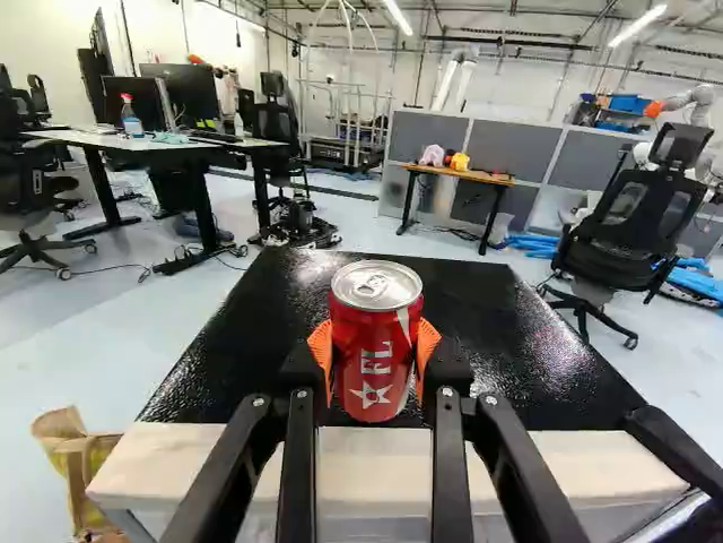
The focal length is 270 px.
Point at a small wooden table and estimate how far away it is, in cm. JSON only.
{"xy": [458, 173], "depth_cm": 239.8}
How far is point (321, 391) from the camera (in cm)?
13.5
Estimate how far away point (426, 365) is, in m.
0.142
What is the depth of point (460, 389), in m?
0.133
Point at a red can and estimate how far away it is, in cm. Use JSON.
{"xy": [375, 328], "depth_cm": 15.4}
